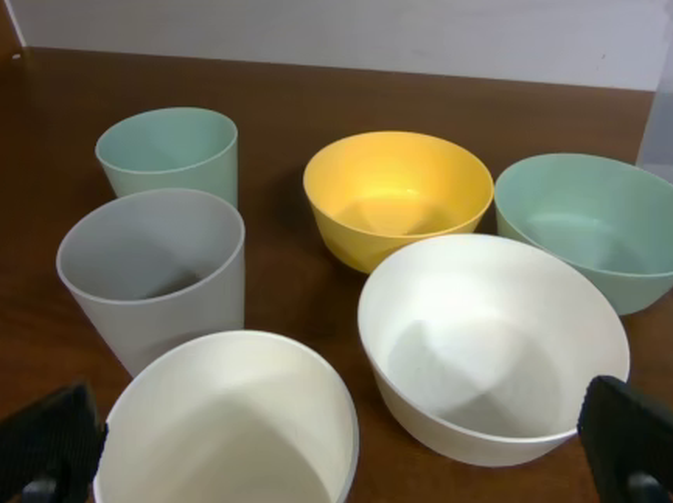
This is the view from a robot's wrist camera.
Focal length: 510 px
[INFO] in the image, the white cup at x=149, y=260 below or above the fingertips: Above
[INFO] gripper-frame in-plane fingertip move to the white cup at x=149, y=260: Left 4.0 inches, down 2.2 inches
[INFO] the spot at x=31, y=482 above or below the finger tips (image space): Below
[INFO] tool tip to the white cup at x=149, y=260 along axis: 6.1 inches
